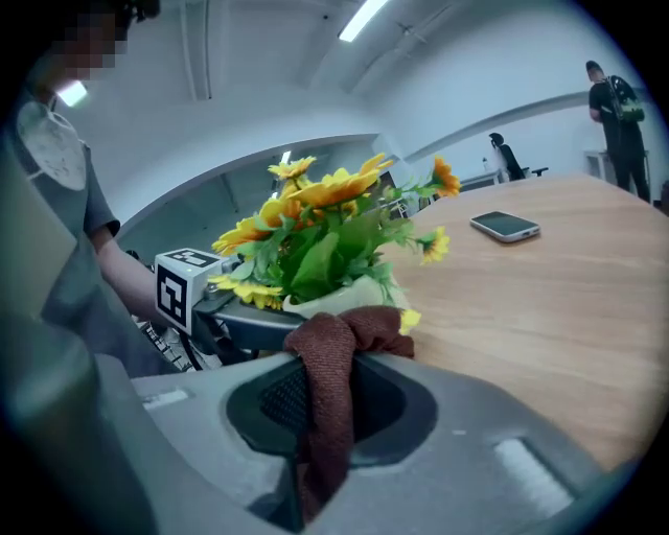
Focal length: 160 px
which nearer the spot at (310,123) vs the brown cloth at (329,366):
the brown cloth at (329,366)
lens-to-spot at (436,221) distance:
47 cm
lens-to-spot at (414,163) distance:
256 cm
more remote of the spot at (405,149) and the spot at (359,154):
the spot at (359,154)
